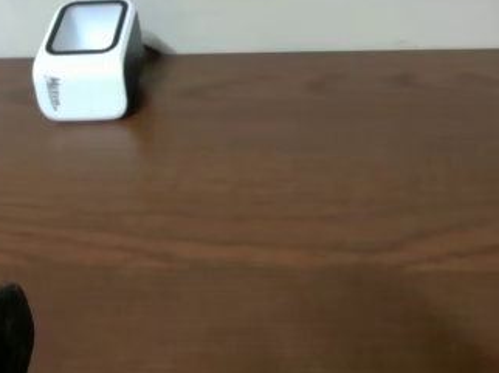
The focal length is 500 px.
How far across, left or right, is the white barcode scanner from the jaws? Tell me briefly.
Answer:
Estimate: 17.1 centimeters to the left.
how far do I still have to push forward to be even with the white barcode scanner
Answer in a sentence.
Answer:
I'd say 38.9 centimeters.
